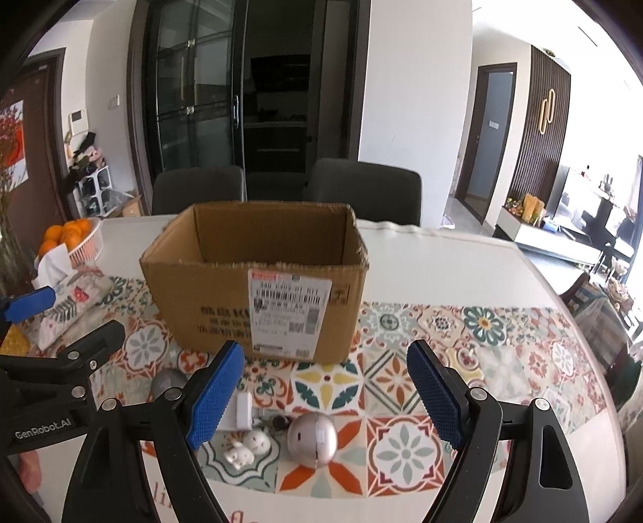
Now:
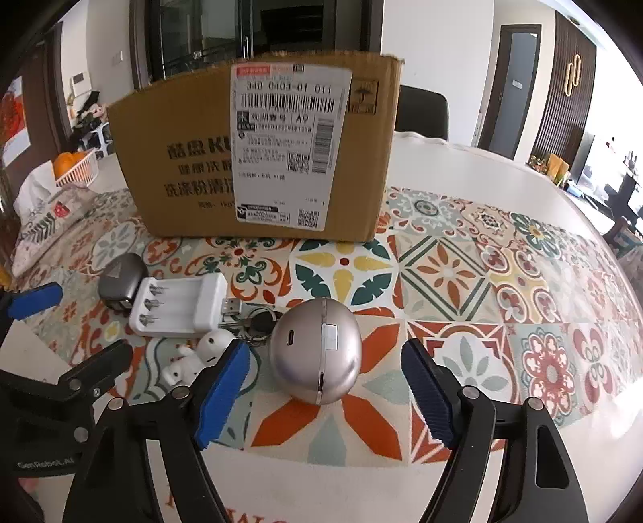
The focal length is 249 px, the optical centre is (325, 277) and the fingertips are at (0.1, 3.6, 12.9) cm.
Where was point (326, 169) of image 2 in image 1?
[314, 332]
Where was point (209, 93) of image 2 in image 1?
[231, 283]
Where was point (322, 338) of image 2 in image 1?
[315, 436]
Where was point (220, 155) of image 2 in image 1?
[241, 319]
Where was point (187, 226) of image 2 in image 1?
[214, 349]
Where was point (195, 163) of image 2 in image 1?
[223, 319]
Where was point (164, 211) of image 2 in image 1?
[196, 338]
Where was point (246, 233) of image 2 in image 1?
[258, 356]
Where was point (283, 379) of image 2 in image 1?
[295, 455]
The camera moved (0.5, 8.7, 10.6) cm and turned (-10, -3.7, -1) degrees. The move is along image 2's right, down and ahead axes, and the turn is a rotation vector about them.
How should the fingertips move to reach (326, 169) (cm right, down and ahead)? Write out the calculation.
Match in image 1: (314, 332)
Lens distortion: small
With the camera's turn undone = (314, 332) rotated by (10, 3.7, 1) degrees = (330, 288)
Parallax in y = 288 - 169 = 119 px
Pixels from centre = 288 - 277 = 11 px
Depth = (focal length * move down - pixels from centre * move ahead) / parallax = (249 * 8.7 - 11 * 10.6) / 119 = (2166.3 - 116.6) / 119 = 2049.7 / 119 = 17.2 cm
Right of the camera ~ 0.1 cm
Down from the camera ~ -7.9 cm
Offset = (right, down, depth) - fingertips = (0.1, -7.9, 17.2) - (0.1, 3.6, 12.9) = (0.0, -11.5, 4.3) cm
Would the fingertips close on that exact spot? no
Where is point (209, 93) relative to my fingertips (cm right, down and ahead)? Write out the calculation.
Match in image 1: (231, 283)
Lens distortion: too large to triangulate
Depth ~ 11.7 cm
Right of the camera ~ -7.7 cm
Down from the camera ~ -12.2 cm
Offset = (right, down, depth) - fingertips = (-7.7, -12.2, 11.7) - (0.1, 3.6, 12.9) = (-7.8, -15.8, -1.2) cm
Would the fingertips close on that exact spot? no
